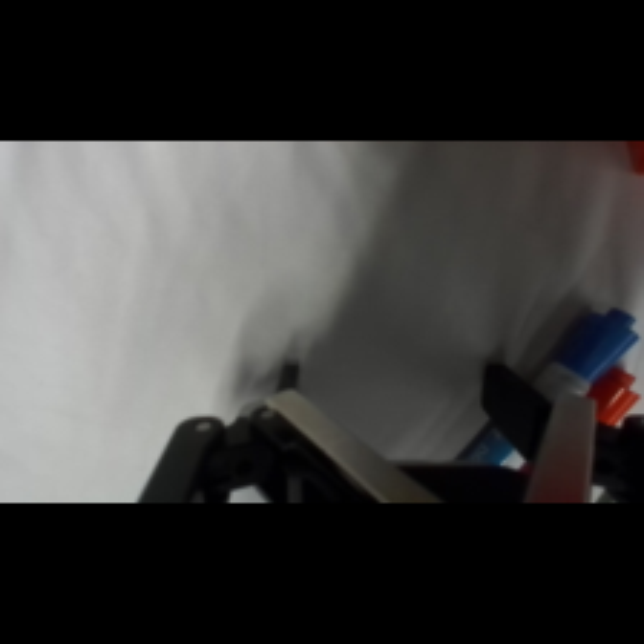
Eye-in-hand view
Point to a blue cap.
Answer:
(x=596, y=340)
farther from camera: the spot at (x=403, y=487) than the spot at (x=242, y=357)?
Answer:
no
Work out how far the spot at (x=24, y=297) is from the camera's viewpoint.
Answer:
From the viewpoint of this photo, the spot at (x=24, y=297) is 0.150m away.
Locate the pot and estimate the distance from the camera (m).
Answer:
I'd need a view that shows the pot, and this one doesn't.
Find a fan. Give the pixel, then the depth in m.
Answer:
The camera can't see the fan from here.
